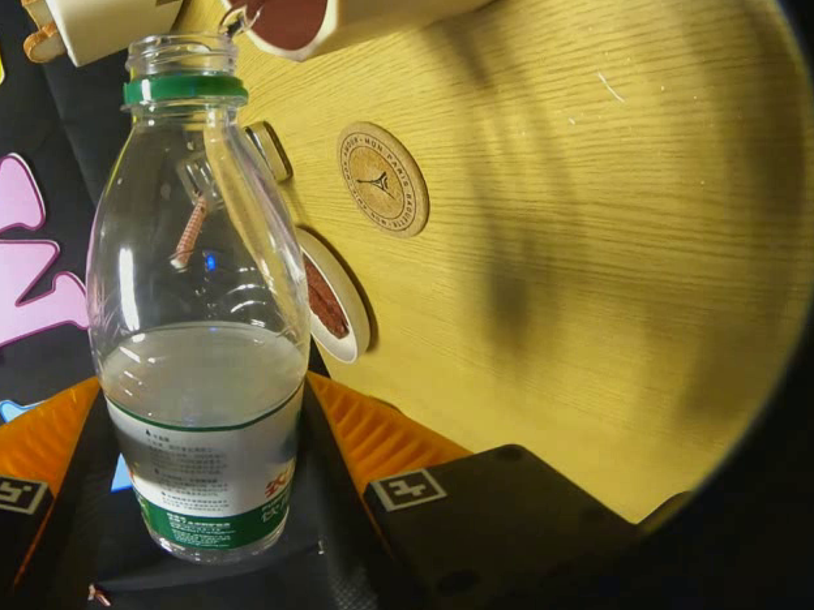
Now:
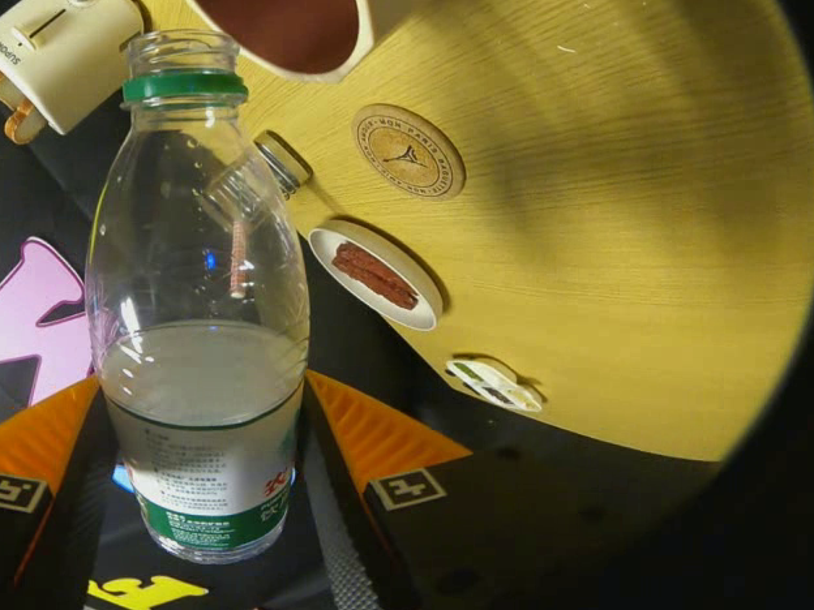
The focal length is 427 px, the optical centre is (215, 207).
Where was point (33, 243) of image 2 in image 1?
[12, 159]
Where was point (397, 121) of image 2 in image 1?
[380, 144]
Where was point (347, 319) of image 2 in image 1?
hidden
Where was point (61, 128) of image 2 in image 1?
[77, 60]
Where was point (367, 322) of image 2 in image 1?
hidden
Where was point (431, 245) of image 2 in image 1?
[375, 279]
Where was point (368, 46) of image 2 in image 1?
[330, 34]
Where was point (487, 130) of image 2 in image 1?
[462, 178]
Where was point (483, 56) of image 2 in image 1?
[481, 101]
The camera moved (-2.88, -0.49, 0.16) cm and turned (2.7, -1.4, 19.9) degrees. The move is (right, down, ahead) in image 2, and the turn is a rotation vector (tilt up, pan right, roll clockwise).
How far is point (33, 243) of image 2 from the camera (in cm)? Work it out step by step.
Match in image 1: (12, 159)
Lens distortion: too large to triangulate
Estimated depth ~ 67.3 cm
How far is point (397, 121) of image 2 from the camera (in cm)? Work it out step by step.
Match in image 1: (380, 144)
Lens distortion: too large to triangulate
Estimated depth ~ 27.1 cm
